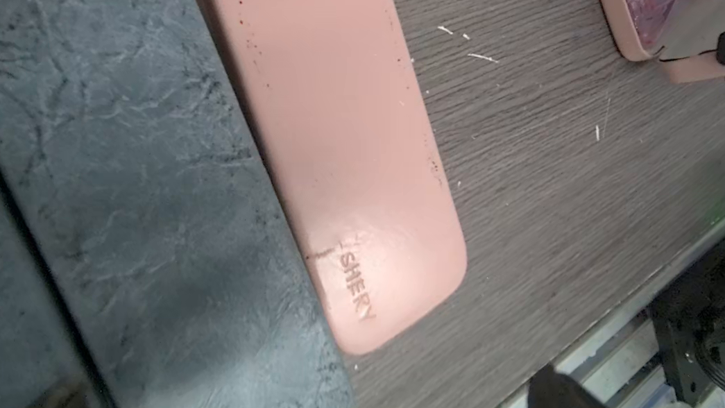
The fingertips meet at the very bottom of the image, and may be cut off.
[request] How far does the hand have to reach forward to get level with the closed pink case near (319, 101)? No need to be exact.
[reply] Something like 3 in.
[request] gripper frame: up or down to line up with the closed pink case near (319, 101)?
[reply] Go up.
